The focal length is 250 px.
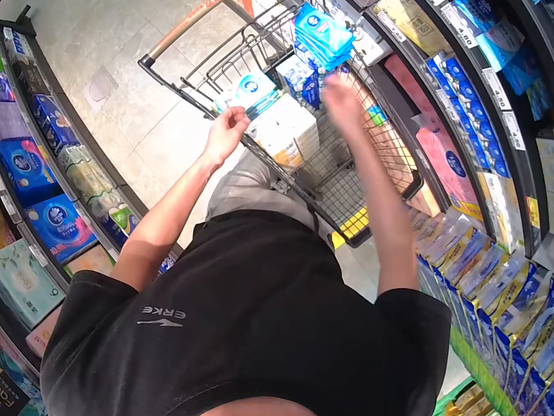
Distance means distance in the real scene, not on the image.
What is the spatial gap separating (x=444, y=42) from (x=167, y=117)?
1.379m

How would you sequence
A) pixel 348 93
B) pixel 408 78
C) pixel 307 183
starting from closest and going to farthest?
1. pixel 348 93
2. pixel 408 78
3. pixel 307 183

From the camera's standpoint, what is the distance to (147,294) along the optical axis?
0.746 ft

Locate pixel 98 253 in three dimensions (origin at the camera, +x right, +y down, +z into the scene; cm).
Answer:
(-74.6, 20.1, 85.5)

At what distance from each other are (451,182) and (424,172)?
13.4cm

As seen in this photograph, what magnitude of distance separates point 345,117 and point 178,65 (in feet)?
4.039

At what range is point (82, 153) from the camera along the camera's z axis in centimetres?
112.0

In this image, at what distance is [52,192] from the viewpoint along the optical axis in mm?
805

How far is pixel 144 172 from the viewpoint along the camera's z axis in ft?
4.487

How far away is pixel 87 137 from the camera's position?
1.251 metres

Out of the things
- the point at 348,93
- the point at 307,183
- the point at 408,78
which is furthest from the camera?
the point at 307,183

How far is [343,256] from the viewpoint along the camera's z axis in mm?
1507

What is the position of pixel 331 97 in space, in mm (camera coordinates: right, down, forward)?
(112, -214, 452)

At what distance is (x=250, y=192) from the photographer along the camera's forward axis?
25.23 inches

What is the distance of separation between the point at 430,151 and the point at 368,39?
46.5 cm

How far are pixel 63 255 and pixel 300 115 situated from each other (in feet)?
3.167

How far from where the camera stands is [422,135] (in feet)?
2.633

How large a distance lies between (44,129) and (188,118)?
0.926 meters

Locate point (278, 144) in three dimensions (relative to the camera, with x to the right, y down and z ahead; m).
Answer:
(0.006, -0.161, 0.629)

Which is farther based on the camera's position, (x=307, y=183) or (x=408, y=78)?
(x=307, y=183)

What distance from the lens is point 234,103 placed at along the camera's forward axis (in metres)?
0.593
